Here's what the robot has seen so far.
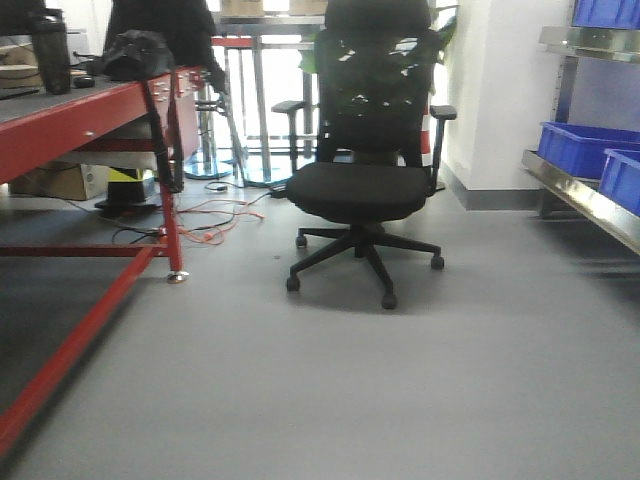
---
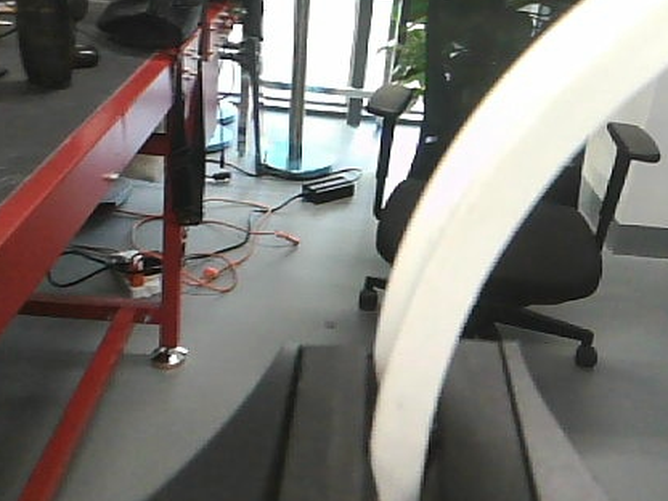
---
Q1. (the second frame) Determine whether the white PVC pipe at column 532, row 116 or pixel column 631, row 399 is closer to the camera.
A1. the white PVC pipe at column 532, row 116

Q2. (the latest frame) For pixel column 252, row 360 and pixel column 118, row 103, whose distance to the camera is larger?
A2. pixel column 252, row 360

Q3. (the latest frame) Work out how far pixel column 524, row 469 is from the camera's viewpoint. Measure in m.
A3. roughly 0.08 metres

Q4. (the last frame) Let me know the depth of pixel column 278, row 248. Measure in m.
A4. roughly 2.37 metres

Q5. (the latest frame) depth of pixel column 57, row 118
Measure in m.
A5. roughly 1.15 metres

